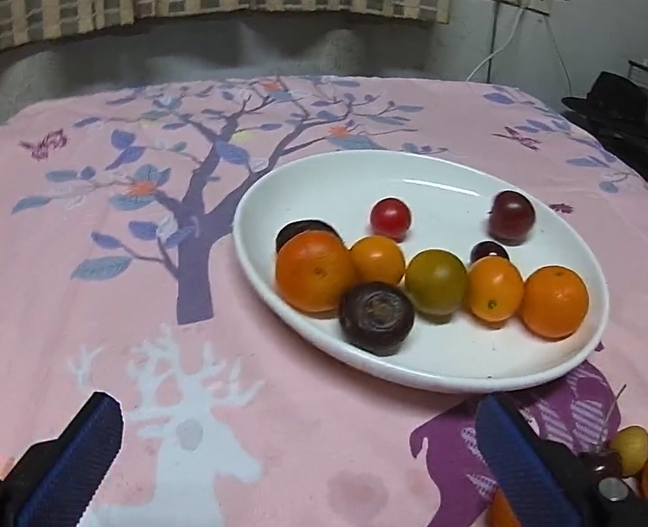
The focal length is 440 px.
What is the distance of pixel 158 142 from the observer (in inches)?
17.14

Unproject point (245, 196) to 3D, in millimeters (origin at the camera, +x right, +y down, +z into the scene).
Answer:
(-53, -46, 291)

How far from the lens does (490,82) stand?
1.165m

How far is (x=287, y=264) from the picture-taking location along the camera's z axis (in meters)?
0.230

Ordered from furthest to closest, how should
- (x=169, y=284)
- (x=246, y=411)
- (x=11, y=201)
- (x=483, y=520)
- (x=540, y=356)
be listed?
(x=11, y=201), (x=169, y=284), (x=540, y=356), (x=246, y=411), (x=483, y=520)

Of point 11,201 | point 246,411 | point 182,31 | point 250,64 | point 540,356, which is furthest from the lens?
point 250,64

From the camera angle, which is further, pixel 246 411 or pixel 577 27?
pixel 577 27

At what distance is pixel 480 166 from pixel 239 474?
1.318ft

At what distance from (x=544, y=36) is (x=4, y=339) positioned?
1.462 meters

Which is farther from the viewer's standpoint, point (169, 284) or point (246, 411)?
point (169, 284)

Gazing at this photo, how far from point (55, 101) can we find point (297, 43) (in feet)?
2.147

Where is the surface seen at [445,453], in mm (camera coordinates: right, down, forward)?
(59, 90, 189)

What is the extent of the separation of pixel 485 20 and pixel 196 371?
1252 millimetres

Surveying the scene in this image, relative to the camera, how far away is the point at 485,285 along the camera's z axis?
23.9 centimetres

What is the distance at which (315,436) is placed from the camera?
19.2cm

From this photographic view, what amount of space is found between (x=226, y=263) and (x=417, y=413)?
155 mm

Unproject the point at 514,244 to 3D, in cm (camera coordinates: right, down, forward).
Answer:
(15.3, -1.6, 32.6)

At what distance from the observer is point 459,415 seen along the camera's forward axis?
0.206 meters

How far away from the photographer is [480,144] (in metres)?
0.510

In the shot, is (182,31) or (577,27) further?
(577,27)

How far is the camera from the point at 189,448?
181 mm

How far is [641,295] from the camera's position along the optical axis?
29.2 centimetres

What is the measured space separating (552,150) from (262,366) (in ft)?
1.651
